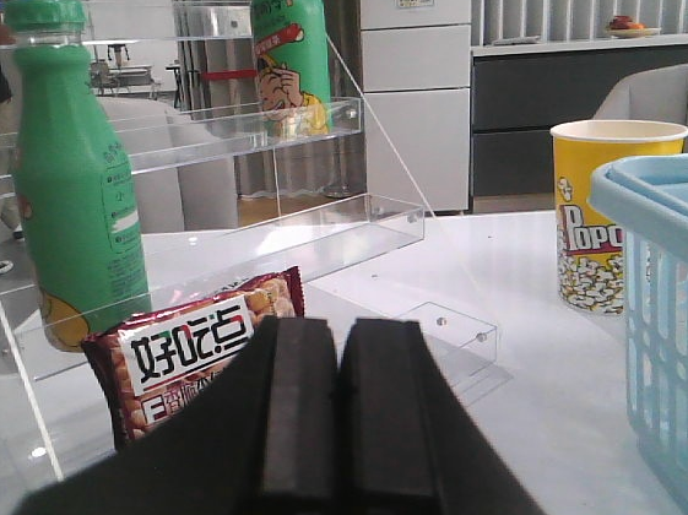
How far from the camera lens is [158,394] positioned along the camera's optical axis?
345mm

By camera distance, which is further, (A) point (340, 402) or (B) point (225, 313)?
(B) point (225, 313)

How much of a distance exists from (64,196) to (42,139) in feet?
0.112

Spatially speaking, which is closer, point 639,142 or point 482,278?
point 639,142

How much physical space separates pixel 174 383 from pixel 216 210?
132.0cm

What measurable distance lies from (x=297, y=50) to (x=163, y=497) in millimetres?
490

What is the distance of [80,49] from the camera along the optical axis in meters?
0.336

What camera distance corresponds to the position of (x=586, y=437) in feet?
1.413

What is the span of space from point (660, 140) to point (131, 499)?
1.836ft

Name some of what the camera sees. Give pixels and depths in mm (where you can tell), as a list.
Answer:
- yellow popcorn cup (580, 190)
- red snack bag (188, 345): 357 mm
- clear acrylic shelf (255, 221)

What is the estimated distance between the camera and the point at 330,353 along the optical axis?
104 mm

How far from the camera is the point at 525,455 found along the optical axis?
1.363ft

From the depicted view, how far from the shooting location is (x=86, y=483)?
0.063 meters

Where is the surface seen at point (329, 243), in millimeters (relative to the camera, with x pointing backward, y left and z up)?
(-474, 12, 11)

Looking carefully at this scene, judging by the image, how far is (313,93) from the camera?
525 millimetres

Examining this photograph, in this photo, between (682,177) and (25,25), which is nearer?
(25,25)

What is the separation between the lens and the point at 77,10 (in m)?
0.327

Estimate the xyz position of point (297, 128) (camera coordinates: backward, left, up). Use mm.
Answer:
(-518, 41, 113)
